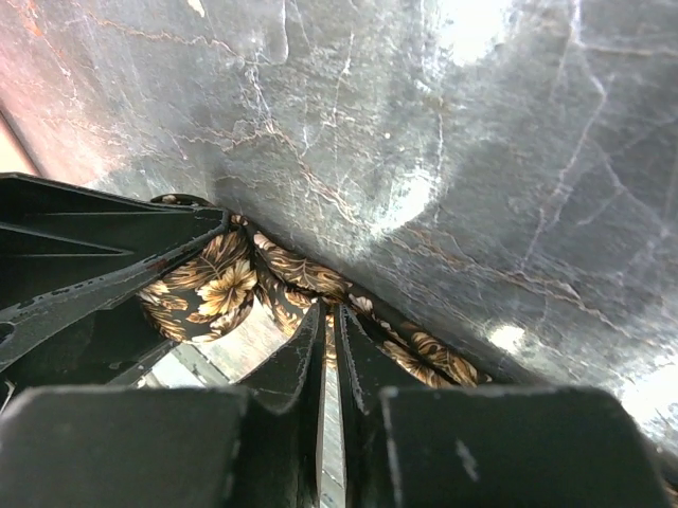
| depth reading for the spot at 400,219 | 10.4cm |
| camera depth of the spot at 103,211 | 15.4cm |
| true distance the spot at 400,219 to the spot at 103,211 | 11.5cm |
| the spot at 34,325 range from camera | 11.9cm |
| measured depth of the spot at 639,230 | 6.8cm |
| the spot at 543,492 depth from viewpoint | 2.9cm |
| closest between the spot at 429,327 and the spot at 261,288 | the spot at 429,327 |
